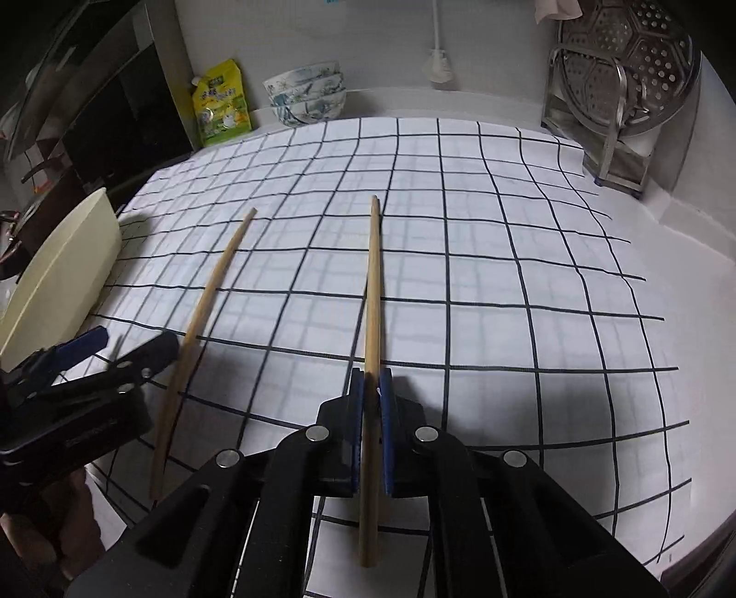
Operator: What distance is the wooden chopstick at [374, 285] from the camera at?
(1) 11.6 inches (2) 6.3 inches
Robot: 2
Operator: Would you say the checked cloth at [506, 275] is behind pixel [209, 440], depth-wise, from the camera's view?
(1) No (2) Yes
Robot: 2
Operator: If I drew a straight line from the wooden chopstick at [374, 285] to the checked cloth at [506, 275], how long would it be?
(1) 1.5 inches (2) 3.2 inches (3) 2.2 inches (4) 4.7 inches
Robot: 2
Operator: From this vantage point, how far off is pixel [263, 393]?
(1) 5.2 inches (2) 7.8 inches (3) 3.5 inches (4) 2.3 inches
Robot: 1
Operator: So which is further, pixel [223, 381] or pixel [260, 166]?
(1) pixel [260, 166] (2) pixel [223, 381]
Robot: 1
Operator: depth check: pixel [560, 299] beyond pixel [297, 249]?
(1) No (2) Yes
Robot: 1
